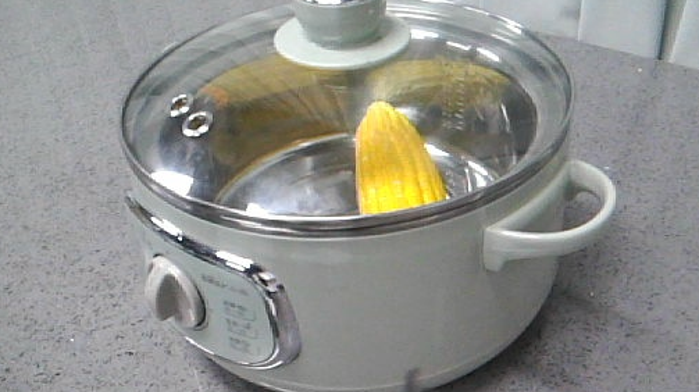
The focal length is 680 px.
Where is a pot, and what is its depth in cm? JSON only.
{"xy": [317, 299], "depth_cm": 30.8}
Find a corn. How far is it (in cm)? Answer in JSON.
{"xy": [396, 174], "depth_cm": 38.8}
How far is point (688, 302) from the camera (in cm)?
43.2
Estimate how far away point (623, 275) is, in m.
0.453
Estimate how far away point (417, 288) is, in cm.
31.1
